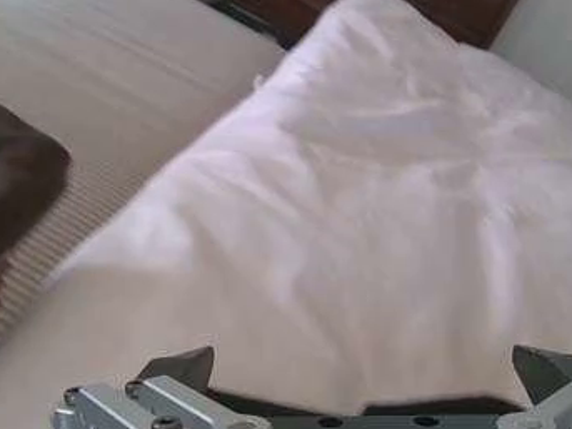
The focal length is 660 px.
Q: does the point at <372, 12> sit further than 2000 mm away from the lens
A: nope
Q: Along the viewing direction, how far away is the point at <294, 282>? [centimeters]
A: Looks like 35.7 cm.
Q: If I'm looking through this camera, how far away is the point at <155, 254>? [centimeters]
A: Depth: 32.8 cm.
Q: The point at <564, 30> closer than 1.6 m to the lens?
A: nope
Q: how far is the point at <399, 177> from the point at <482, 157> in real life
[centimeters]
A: Estimated: 21.9 cm.
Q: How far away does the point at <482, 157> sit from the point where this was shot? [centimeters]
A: The depth is 74.3 cm.
